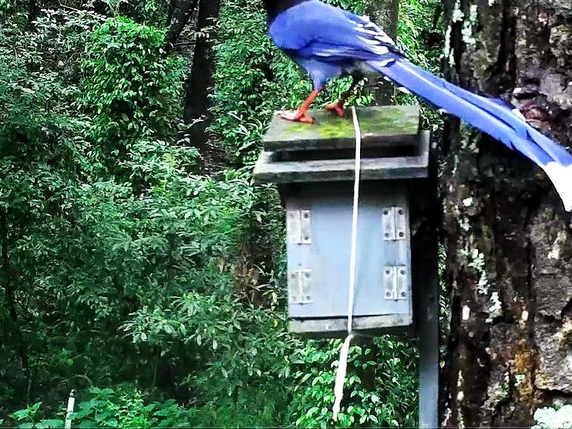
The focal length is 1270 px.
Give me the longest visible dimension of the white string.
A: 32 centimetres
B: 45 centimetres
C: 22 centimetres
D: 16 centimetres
B
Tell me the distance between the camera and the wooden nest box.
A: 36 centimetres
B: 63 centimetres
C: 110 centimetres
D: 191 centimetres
D
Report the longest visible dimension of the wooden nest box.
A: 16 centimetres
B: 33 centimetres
B
